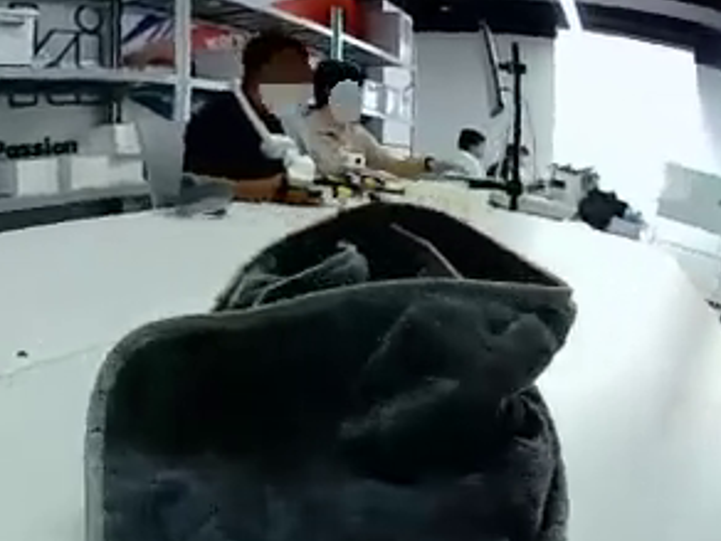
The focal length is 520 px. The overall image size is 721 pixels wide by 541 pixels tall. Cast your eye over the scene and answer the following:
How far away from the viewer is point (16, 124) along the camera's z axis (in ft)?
8.068

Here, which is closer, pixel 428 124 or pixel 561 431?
pixel 561 431

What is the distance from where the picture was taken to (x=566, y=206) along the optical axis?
3418 millimetres

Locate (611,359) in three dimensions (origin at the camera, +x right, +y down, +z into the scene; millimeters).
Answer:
(271, 79, 500)

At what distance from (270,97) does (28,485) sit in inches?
64.46

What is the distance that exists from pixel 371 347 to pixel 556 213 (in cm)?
341.7

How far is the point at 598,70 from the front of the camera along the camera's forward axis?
5345 mm

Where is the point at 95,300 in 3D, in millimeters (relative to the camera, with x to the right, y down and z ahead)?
(-273, 27, 489)

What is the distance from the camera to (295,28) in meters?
3.791

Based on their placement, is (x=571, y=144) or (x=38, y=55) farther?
(x=571, y=144)

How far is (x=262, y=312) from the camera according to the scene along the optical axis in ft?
0.652

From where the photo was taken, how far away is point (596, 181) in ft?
12.995

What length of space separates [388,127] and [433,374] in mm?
5487

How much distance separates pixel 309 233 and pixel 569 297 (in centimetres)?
15.6

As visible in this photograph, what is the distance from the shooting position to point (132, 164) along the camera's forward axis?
246.8 centimetres

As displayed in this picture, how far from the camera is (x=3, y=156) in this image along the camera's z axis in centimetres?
240.8

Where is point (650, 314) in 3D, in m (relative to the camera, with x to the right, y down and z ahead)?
(0.458, 0.047, 0.717)

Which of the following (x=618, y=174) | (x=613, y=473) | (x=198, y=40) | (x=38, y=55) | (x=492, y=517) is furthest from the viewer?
(x=618, y=174)

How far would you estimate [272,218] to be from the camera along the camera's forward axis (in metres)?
1.130

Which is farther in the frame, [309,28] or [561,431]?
[309,28]

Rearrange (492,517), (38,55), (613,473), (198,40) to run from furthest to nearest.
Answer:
(198,40)
(38,55)
(613,473)
(492,517)

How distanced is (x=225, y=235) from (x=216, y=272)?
26.1 cm

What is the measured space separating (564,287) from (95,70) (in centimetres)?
258.5
